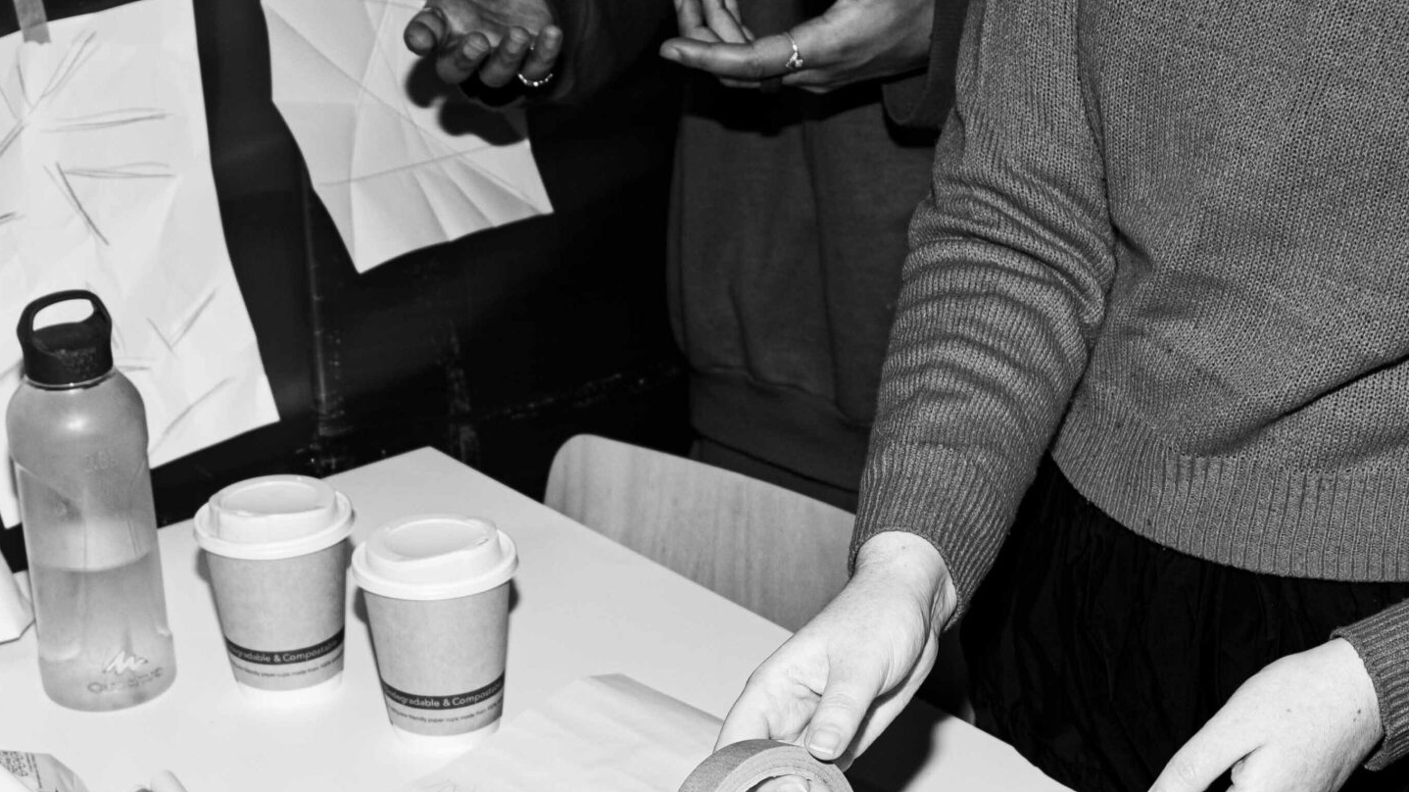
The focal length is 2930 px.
In camera coordinates, the reusable water bottle near (85, 508) has a depth of 145 cm.
In the comparison between the spot at pixel (1127, 347) and the spot at pixel (336, 176), the closer to the camera is the spot at pixel (1127, 347).
The photo places the spot at pixel (707, 153) at a depth of 184 cm.
